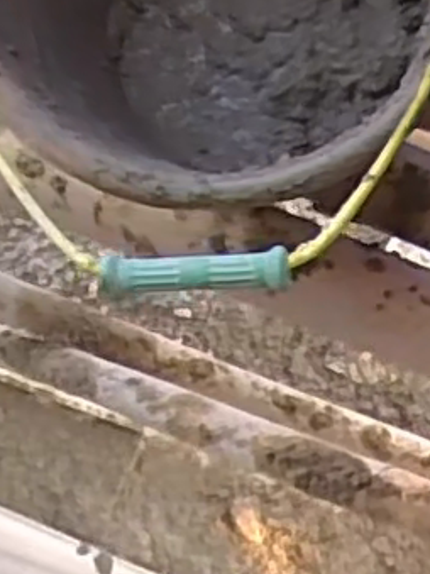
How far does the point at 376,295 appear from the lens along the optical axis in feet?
2.000

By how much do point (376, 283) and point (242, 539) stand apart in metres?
2.130

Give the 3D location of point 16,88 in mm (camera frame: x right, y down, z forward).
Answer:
(-88, -89, 462)

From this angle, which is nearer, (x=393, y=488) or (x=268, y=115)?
(x=268, y=115)

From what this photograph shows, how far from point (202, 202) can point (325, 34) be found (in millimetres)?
234

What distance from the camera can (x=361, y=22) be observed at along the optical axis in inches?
24.65

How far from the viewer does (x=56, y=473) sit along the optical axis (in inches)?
107.25

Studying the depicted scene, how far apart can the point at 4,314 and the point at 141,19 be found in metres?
0.817

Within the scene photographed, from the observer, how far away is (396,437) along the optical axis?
1678 millimetres

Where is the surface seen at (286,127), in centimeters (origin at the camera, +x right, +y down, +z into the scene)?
(4.5, -9.9, 62.4)

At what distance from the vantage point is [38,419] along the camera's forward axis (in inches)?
109.55

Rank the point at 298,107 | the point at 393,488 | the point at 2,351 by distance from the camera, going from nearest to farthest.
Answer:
the point at 298,107, the point at 393,488, the point at 2,351

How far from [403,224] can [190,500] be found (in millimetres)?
2147

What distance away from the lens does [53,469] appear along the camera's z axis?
2728mm

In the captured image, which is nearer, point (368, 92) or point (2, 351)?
point (368, 92)

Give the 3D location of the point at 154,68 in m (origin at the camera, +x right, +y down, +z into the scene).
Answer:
(-0.038, -0.138, 0.640)

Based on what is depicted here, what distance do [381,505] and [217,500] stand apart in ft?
5.745

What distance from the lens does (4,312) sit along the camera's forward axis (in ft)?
4.563

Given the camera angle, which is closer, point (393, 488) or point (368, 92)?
point (368, 92)

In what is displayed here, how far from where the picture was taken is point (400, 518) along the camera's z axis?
96.3 cm

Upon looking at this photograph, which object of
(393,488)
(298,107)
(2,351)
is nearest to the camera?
(298,107)

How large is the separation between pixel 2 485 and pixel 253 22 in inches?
89.96

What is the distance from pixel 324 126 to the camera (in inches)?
24.56
